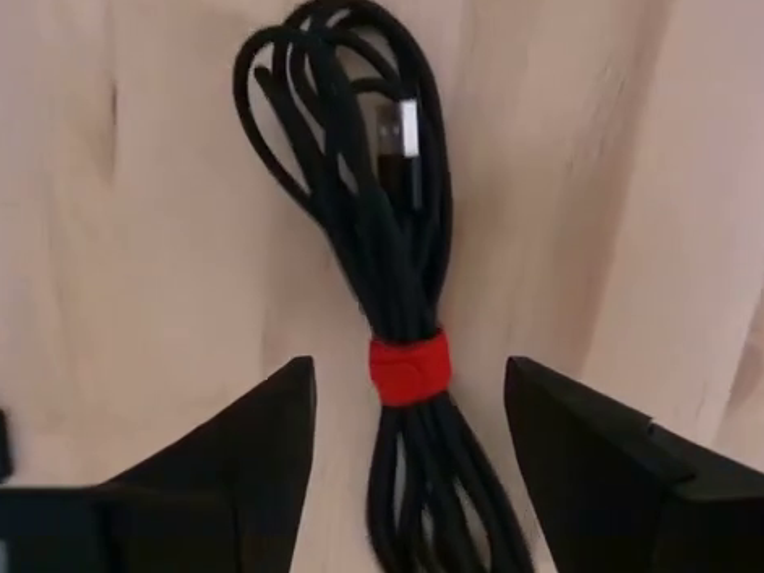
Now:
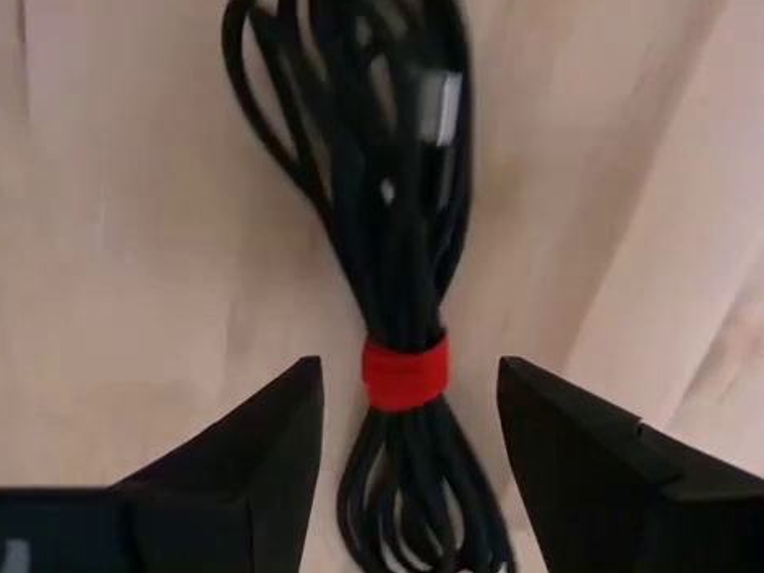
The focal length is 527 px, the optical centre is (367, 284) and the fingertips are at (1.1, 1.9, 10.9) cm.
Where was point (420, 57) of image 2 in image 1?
[384, 93]
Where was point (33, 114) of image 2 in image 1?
[118, 176]
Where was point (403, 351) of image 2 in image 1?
[397, 343]
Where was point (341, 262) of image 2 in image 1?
[344, 271]
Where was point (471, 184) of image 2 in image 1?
[449, 193]
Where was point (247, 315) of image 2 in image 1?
[277, 328]
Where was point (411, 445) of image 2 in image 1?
[418, 442]
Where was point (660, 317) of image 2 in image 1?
[678, 320]
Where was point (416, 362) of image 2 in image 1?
[411, 355]
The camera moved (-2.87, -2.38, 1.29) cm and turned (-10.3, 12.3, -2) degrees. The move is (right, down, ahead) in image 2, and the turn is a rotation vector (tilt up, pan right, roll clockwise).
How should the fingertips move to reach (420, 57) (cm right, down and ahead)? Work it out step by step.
Match in image 1: (384, 93)
Lens distortion: small
With the camera's turn undone = (384, 93) rotated by (10.3, -12.3, 2) degrees = (275, -29)
Parallax in x = 275 − 420 = -145 px
Pixels from centre = 275 − 367 = -92 px
Depth = (focal length × move right − pixels from centre × move ahead) / parallax = (527 × (-2.87) − (-92) × 1.29) / (-145) = (-1512.49 − (-118.68)) / (-145) = -1393.81 / (-145) = 9.6 cm
Right of the camera = (x − centre x) × depth / focal length = (420 − 367) × 9.6 / 527 = 1.0 cm
Down from the camera = (y − centre y) × depth / focal length = (57 − 284) × 9.6 / 527 = -4.1 cm
Offset = (right, down, depth) − fingertips = (1.0, -4.1, 9.6) − (1.1, 1.9, 10.9) = (-0.1, -6.0, -1.3) cm
Is that point where the fingertips would close? no
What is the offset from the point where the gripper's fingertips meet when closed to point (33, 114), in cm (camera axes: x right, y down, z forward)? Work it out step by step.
Match in image 1: (118, 176)
Lens distortion: small
With the camera's turn undone = (118, 176) rotated by (10.3, -12.3, 2) degrees = (-55, 35)
Parallax in x = -55 − 33 = -88 px
Pixels from centre = -55 − 367 = -422 px
Depth = (focal length × move right − pixels from centre × move ahead) / parallax = (527 × (-2.87) − (-422) × 1.29) / (-88) = (-1512.49 − (-544.38)) / (-88) = -968.11 / (-88) = 11.0 cm
Right of the camera = (x − centre x) × depth / focal length = (33 − 367) × 11.0 / 527 = -7.0 cm
Down from the camera = (y − centre y) × depth / focal length = (114 − 284) × 11.0 / 527 = -3.5 cm
Offset = (right, down, depth) − fingertips = (-7.0, -3.5, 11.0) − (1.1, 1.9, 10.9) = (-8.1, -5.4, 0.1) cm
Is that point where the fingertips would close? no
